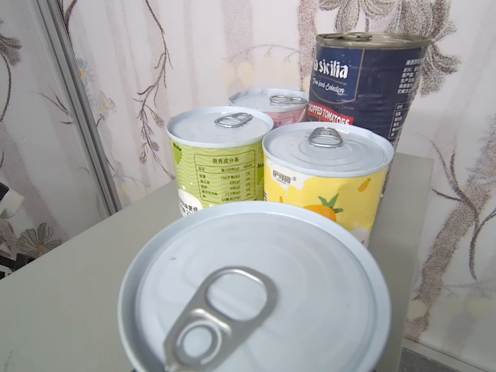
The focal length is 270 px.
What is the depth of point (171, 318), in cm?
7.0
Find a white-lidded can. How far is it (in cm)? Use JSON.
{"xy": [255, 244], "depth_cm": 9.2}
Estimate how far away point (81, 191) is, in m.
0.74
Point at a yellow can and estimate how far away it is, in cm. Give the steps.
Location: (325, 164)
Edges: (264, 158), (381, 191)
Size in pixels = sqrt((381 - 264)**2 + (191 - 158)**2) = 122 px
True size ~ 6.6 cm
Distance = focal length * true size / size in pixels = 270 * 6.6 / 122 = 14.6 cm
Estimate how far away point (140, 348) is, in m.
0.07
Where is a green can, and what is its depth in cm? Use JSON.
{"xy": [214, 136], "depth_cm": 18.3}
